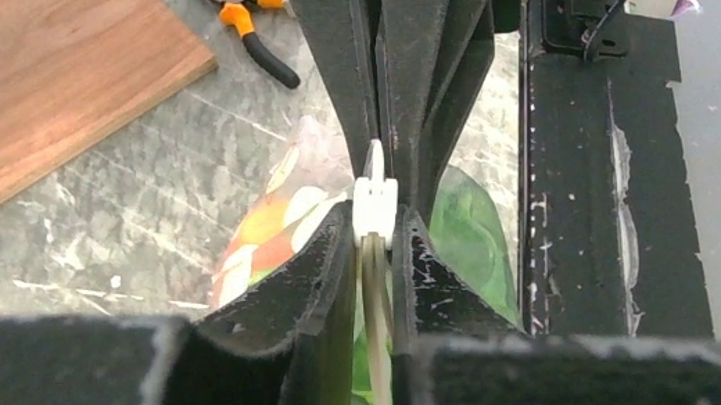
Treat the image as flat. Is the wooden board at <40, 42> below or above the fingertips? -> Above.
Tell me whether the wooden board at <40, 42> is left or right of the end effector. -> Left.
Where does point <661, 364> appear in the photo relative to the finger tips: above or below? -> Below.
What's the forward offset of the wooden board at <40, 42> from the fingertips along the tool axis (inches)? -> 10.3 inches.
